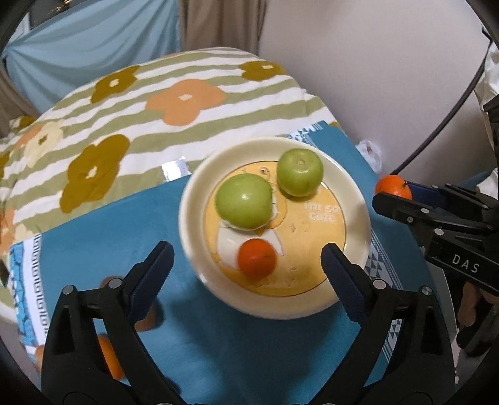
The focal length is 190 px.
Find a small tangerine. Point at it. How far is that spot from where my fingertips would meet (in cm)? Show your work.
Where the fingertips would meet: pixel (247, 240), depth ~ 13.1 cm
Small tangerine: pixel (257, 258), depth ~ 15.4 cm
Ahead = object depth - fingertip depth = 15.4 - 13.1 = 2.3 cm
Right of the fingertips ~ 0.8 cm
Down from the fingertips ~ 2.2 cm
Distance = sqrt(ahead**2 + right**2 + down**2) = sqrt(2.3**2 + 0.8**2 + 2.2**2) = 3.3 cm
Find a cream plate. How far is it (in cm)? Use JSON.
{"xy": [193, 199], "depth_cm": 18.5}
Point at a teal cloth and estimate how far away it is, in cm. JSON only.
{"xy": [93, 224], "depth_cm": 18.5}
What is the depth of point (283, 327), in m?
0.151
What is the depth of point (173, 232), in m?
0.194
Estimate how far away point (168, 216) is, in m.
0.203
